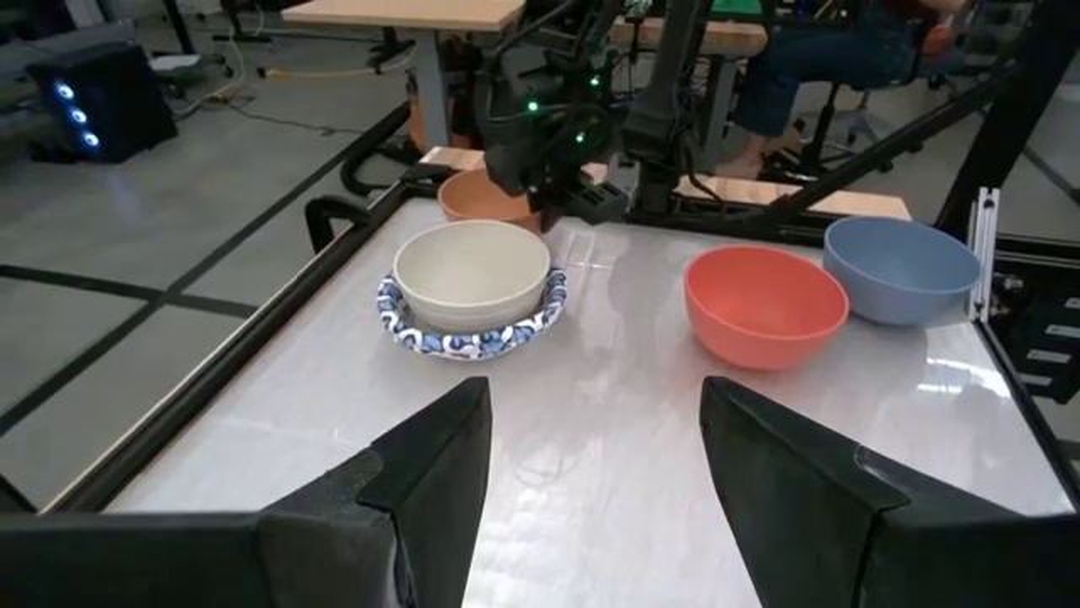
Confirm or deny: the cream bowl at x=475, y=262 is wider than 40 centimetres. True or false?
False.

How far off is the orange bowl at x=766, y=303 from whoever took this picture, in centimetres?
Somewhere near 62.5 centimetres.

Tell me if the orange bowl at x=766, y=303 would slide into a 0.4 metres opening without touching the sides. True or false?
True.

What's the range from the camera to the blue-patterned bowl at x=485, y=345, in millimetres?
About 534 millimetres from the camera.

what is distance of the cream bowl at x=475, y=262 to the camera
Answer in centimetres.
It's about 63.8 centimetres away.

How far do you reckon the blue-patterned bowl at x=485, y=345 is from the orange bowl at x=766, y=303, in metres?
About 0.328 metres apart.

